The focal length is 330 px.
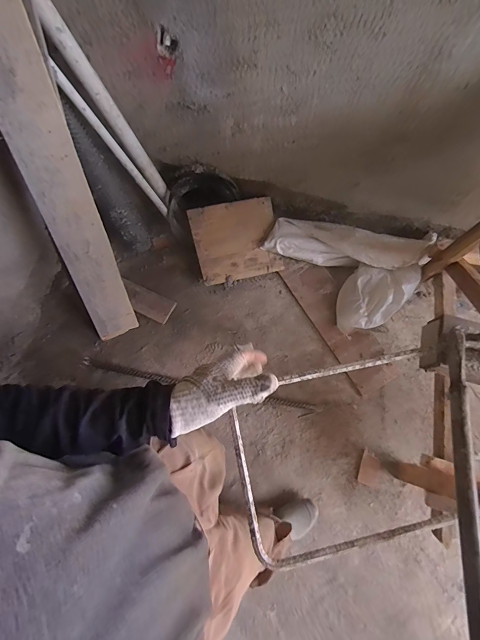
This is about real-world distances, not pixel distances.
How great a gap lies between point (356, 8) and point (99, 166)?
2.962ft

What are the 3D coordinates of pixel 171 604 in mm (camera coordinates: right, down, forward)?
(-65, 271, 315)

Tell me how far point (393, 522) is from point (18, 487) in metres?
1.388

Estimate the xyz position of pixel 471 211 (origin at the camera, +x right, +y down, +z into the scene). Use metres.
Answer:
(0.881, -0.414, 1.255)

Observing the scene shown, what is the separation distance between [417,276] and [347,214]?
394 mm

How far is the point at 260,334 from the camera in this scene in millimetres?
1448

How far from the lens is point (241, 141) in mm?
1207

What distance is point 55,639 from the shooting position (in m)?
0.185

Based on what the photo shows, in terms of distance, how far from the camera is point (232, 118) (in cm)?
112.4

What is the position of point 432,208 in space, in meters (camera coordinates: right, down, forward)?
(0.759, -0.437, 1.299)

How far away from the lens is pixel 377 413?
4.438 ft

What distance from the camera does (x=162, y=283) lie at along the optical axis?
1.465 metres

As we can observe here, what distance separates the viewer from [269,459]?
127.2cm

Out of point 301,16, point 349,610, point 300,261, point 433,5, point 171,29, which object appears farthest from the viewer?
point 300,261

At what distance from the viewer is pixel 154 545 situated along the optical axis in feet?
1.104

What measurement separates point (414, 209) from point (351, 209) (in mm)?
243

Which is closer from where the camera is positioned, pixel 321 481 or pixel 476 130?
pixel 476 130

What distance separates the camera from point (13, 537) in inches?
7.74

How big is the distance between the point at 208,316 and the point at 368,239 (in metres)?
0.760

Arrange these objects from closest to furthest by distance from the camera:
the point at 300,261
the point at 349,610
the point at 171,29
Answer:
the point at 171,29
the point at 349,610
the point at 300,261

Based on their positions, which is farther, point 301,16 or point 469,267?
point 469,267

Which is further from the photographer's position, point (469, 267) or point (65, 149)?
point (469, 267)

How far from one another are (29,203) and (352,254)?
4.124 feet
